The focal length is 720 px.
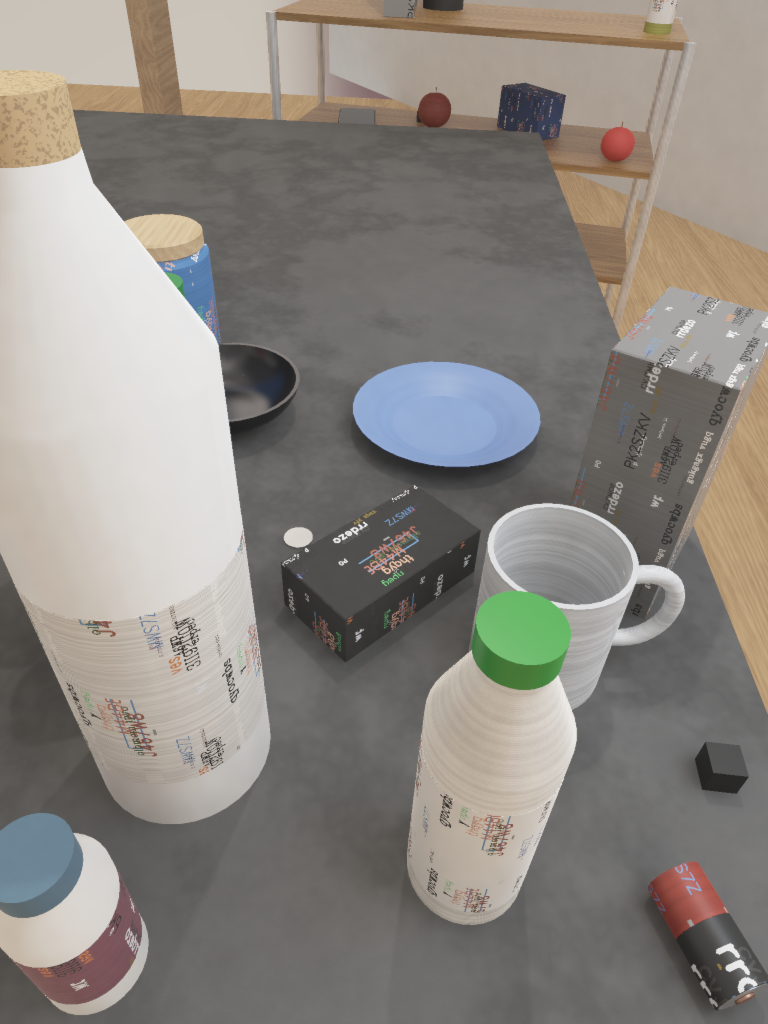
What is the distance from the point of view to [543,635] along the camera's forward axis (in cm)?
22.6

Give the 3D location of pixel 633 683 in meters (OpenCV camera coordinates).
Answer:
(0.147, 0.101, 0.425)

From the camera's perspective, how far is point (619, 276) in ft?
4.660

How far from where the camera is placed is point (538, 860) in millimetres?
347

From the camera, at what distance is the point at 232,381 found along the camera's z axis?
64.7cm

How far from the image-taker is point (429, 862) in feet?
0.992

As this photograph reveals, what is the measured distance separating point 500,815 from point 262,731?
150 millimetres

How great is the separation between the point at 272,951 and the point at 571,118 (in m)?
3.539

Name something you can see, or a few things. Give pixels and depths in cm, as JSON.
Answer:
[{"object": "bottle", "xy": [491, 760], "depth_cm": 24.0}, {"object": "battery", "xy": [708, 936], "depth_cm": 30.1}]

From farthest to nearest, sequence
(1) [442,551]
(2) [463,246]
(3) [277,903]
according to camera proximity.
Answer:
(2) [463,246], (1) [442,551], (3) [277,903]

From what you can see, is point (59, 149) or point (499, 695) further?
point (499, 695)

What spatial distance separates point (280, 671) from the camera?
423 mm

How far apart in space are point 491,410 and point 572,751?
413 millimetres

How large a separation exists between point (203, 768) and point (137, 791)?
1.37 inches

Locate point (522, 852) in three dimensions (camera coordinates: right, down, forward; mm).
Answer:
(54, 134, 282)

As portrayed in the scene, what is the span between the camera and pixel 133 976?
0.300 meters

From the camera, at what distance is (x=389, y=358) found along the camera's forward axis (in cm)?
70.0

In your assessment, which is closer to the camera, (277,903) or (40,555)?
(40,555)
